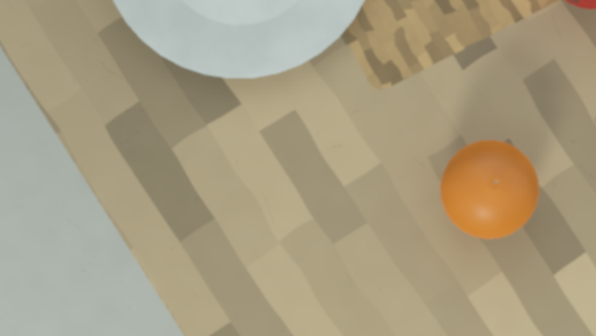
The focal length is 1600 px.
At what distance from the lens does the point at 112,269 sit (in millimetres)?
2184

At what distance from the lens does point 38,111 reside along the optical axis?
2.217m

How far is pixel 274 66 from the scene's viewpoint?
1365mm

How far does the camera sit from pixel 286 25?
4.529 ft

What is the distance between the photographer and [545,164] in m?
1.370

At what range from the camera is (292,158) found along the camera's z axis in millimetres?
1372
